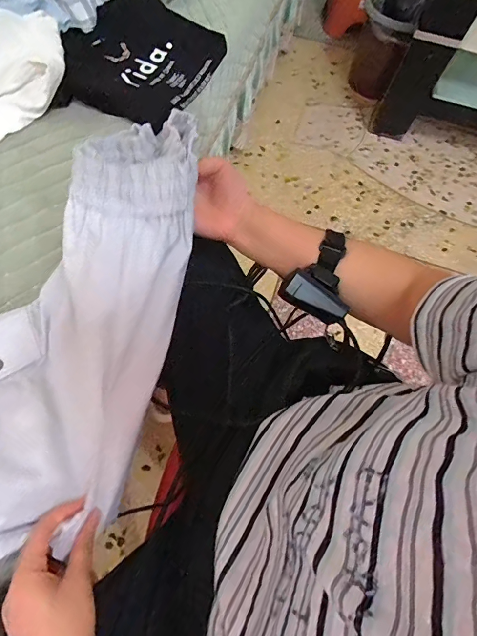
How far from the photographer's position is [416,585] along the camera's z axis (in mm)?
210

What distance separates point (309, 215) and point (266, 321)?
0.742 m

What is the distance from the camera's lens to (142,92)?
2.187ft

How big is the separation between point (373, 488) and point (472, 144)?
4.613 ft

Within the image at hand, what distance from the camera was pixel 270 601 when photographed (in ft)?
0.977

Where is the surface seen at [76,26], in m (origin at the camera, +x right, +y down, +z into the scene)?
(-0.314, -0.567, 0.663)

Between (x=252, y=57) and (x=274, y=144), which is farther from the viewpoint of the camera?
(x=274, y=144)

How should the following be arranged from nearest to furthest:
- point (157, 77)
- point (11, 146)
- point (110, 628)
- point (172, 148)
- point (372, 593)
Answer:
point (372, 593), point (172, 148), point (110, 628), point (11, 146), point (157, 77)

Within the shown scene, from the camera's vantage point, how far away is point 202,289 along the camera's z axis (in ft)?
1.639

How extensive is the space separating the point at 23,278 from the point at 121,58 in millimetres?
492

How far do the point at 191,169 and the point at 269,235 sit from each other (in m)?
0.141

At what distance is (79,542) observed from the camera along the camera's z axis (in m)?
0.357

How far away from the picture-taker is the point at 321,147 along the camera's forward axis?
1.228m

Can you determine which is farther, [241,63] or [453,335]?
[241,63]

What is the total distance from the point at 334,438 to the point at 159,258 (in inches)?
8.84

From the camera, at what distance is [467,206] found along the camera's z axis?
3.885ft

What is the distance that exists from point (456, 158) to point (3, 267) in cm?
136.4

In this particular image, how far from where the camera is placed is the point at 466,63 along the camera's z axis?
38.43 inches

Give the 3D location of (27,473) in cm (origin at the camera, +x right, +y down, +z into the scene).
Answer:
(-20.4, 14.6, 38.1)

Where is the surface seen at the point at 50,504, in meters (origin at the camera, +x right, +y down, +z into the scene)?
(-0.177, 0.171, 0.377)

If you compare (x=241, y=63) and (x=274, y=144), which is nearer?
(x=241, y=63)

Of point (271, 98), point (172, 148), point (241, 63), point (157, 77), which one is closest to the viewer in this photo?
point (172, 148)

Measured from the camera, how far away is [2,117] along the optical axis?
59.5 cm
